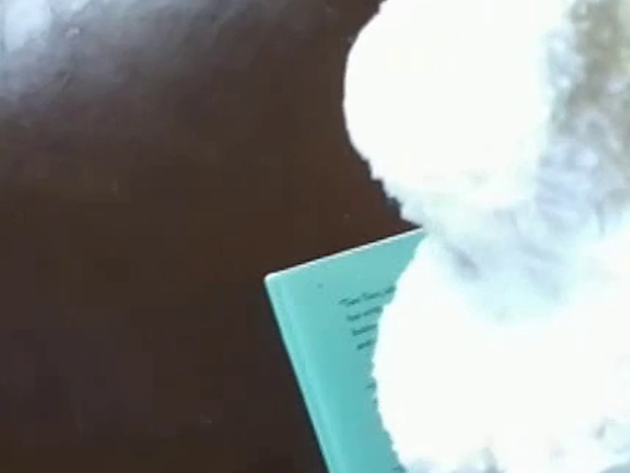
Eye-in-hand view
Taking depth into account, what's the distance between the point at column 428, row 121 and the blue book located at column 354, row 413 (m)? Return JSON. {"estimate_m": 0.258}
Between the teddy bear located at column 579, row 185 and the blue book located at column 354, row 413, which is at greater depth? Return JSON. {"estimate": "blue book"}
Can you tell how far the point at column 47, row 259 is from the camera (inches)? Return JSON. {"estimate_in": 18.5}
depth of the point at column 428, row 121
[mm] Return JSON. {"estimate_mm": 153}
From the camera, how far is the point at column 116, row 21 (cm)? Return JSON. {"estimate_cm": 47.8}
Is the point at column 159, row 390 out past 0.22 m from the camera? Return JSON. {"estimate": true}
